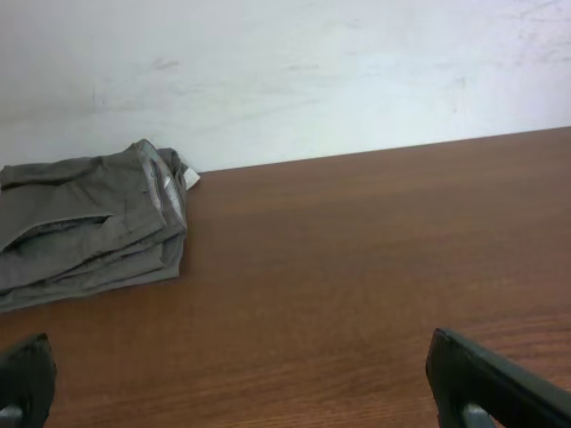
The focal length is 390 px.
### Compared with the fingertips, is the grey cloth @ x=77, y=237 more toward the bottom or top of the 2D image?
The grey cloth @ x=77, y=237 is nearer the top of the 2D image than the fingertips.

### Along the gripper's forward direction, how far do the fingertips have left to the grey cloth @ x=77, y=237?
11.5 inches along the approach axis.

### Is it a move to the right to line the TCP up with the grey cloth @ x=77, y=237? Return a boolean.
False

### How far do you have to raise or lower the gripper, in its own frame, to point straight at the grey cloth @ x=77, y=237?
Move the gripper 5.2 inches down.

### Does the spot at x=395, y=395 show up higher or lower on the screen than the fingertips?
The spot at x=395, y=395 is lower in the frame.

